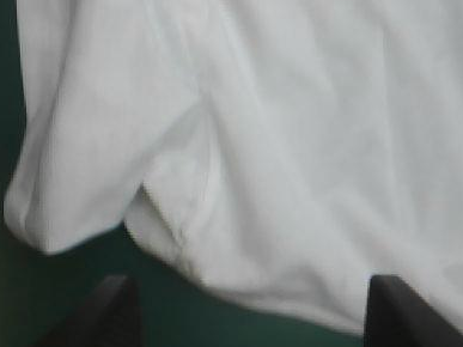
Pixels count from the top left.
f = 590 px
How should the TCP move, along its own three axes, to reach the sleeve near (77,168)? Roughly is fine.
8 centimeters left; 2 centimeters down; 14 centimeters forward
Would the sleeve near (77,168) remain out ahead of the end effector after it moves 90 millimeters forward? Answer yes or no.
Yes
